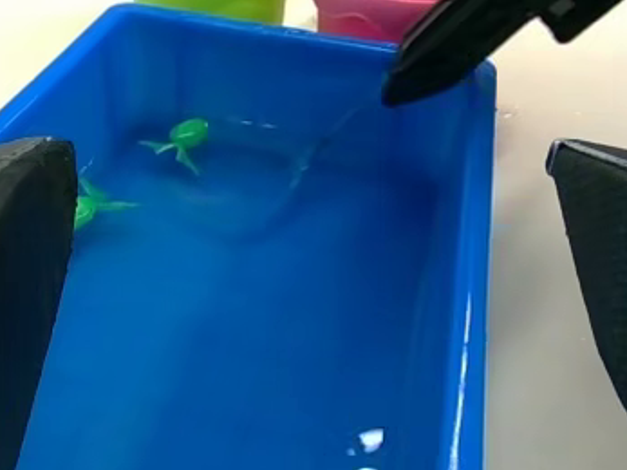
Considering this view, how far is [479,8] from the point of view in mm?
268

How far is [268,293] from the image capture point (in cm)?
29.3

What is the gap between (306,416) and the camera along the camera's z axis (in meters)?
0.251

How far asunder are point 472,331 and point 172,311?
0.410 ft

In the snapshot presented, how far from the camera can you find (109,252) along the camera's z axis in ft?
1.007

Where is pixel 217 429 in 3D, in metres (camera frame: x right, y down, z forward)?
(-0.033, 0.066, 0.245)

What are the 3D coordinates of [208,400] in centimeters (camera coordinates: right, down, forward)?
(-3.8, 5.8, 25.3)

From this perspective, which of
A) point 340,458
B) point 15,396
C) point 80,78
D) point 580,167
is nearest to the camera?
point 15,396

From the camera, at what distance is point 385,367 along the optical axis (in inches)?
10.55

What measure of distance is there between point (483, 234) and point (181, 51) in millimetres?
180

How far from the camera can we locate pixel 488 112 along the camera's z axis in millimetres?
279

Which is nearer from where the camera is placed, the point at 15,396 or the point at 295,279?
the point at 15,396

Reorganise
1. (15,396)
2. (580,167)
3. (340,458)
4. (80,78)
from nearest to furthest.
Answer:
(15,396) < (580,167) < (340,458) < (80,78)

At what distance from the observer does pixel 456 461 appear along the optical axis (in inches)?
7.09

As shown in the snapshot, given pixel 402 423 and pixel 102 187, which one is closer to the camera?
pixel 402 423

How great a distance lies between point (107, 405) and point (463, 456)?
12.8 centimetres

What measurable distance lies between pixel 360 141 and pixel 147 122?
0.112 m

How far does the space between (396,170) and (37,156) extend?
0.918 ft

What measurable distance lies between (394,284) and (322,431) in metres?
0.076

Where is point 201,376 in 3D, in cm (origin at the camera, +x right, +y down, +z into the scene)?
(-4.1, 5.2, 26.0)

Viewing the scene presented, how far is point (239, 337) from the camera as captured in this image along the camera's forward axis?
27.5 cm

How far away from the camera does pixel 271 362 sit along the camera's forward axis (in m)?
0.267

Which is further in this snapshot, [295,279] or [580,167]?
[295,279]
